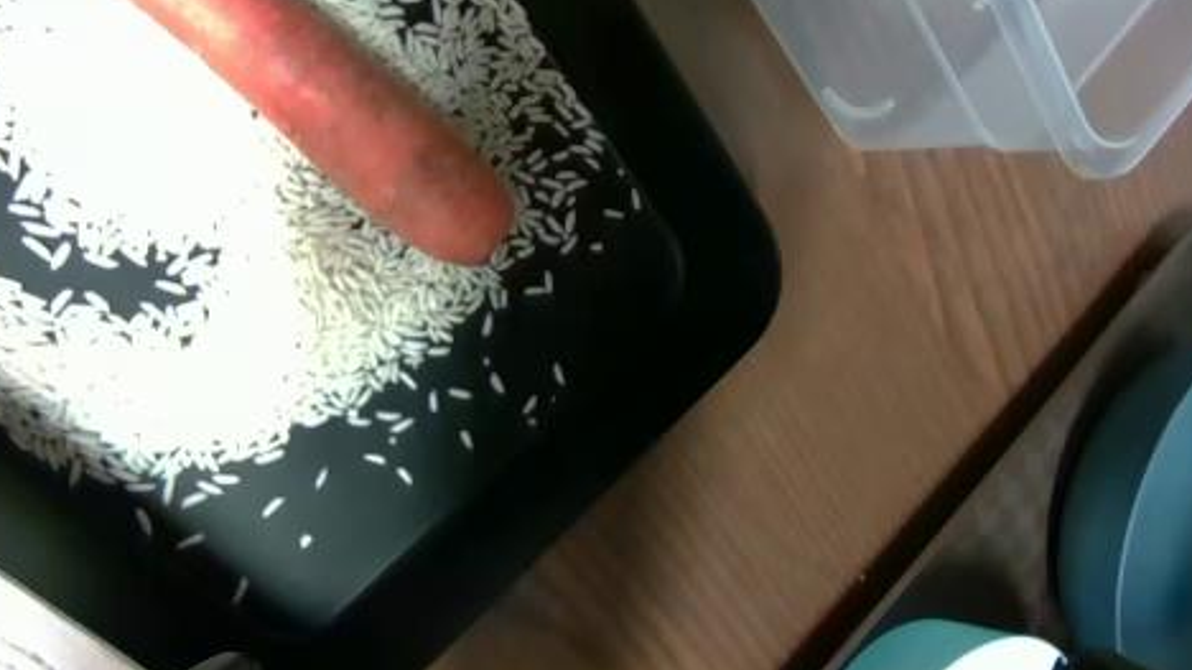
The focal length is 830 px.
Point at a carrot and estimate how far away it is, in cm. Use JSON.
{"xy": [370, 136], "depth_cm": 18.9}
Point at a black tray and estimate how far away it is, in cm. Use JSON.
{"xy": [347, 627], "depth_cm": 23.2}
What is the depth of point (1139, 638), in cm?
42.1
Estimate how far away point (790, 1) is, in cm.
24.7
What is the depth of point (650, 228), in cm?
25.9
